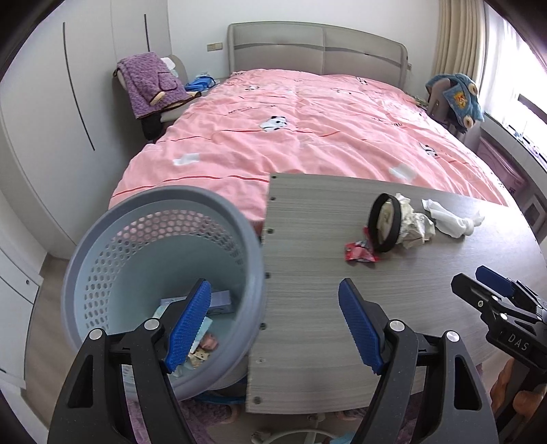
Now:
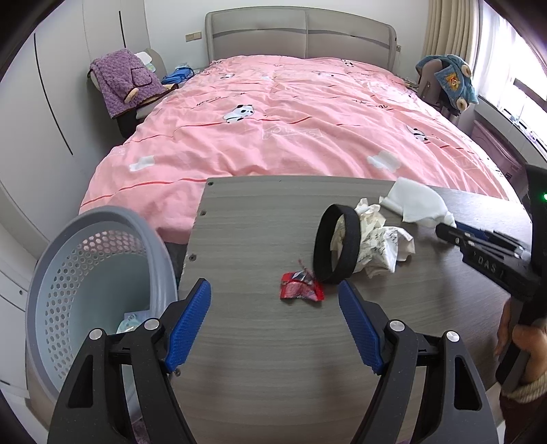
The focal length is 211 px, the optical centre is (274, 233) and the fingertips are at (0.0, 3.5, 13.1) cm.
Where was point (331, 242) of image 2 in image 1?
[377, 222]
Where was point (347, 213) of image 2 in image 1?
[393, 199]
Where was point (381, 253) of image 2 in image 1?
[416, 227]
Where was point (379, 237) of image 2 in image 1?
[412, 218]
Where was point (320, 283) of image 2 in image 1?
[373, 250]
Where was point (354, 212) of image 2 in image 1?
[396, 199]
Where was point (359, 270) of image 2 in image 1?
[399, 242]
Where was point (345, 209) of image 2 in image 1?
[391, 197]
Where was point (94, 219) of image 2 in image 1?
[152, 198]
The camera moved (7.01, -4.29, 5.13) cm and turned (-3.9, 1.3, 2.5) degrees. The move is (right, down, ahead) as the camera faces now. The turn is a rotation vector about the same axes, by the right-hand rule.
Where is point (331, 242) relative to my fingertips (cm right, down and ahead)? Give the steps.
Match in image 1: (377, 222)
Lens distortion: too large to triangulate
Depth by eye ≈ 18.6 cm
Right of the camera = (x − centre x) × depth ÷ focal length = (331 − 274) × 18.6 ÷ 211 = 5.0 cm
Down from the camera = (y − centre y) × depth ÷ focal length = (242 − 233) × 18.6 ÷ 211 = 0.8 cm
From the fingertips = (right, down, depth) − fingertips = (5.0, 0.8, 18.6) − (0.0, 3.5, 13.1) = (5.0, -2.7, 5.5) cm
Between the fingers? no
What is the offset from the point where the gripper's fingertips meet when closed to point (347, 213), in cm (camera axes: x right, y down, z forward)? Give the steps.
Match in image 1: (393, 199)
Lens distortion: too large to triangulate
Depth by eye ≈ 15.7 cm
Right of the camera ≈ 5.6 cm
Down from the camera ≈ -1.5 cm
From the fingertips = (right, down, depth) − fingertips = (5.6, -1.5, 15.7) − (0.0, 3.5, 13.1) = (5.6, -5.0, 2.6) cm
Between the fingers? no
